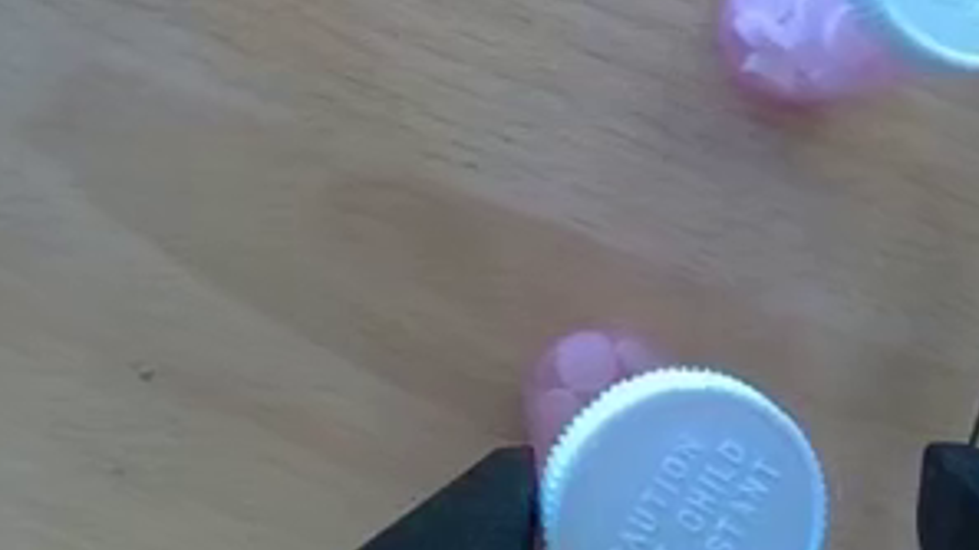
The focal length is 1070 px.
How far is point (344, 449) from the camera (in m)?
0.152
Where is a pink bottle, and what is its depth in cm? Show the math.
Location: (680, 512)
Opposite edges: (540, 507), (822, 473)
Apparent span = √((822 − 540)² + (507 − 473)²) = 284 px
Actual span ≈ 2.6 cm
Depth = focal length × actual span / apparent span = 1070 × 2.6 / 284 = 9.8 cm
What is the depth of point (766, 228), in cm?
16.0
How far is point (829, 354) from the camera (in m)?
0.163
